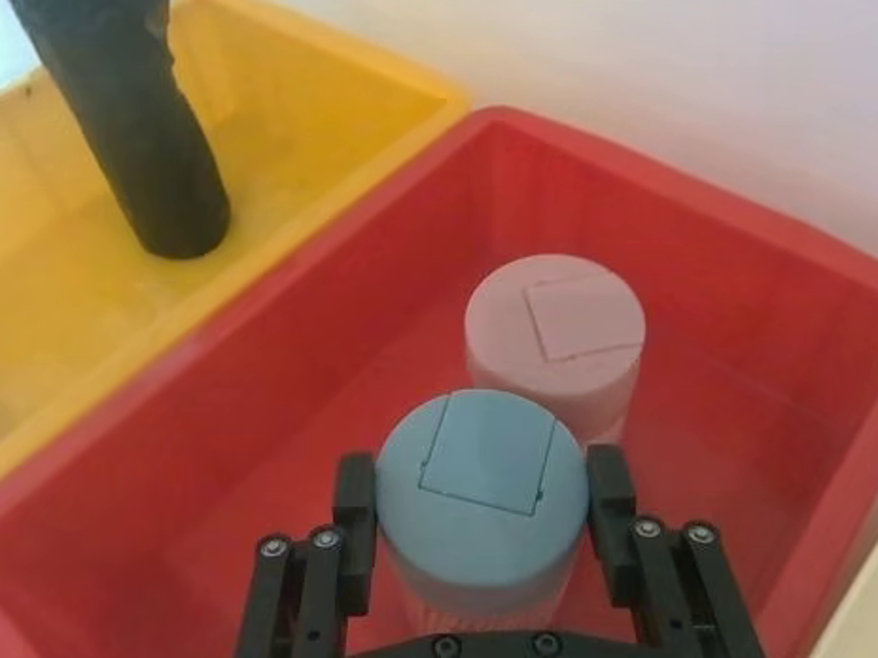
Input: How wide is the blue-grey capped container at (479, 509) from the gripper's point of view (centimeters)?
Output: Approximately 4.5 cm.
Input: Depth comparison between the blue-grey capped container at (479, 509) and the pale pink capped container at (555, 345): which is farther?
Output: I think the pale pink capped container.
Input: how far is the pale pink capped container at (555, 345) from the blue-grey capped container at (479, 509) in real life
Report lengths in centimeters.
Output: Roughly 5.7 cm in a straight line.
